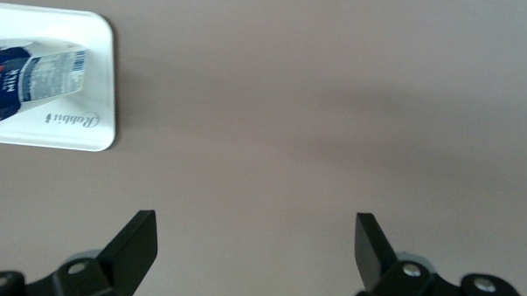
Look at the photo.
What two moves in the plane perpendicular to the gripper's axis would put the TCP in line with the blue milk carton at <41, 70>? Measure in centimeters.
left: 29.6, up: 6.4
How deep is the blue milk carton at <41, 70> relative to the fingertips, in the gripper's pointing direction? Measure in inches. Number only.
11.0
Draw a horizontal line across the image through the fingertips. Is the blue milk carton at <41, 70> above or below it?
above
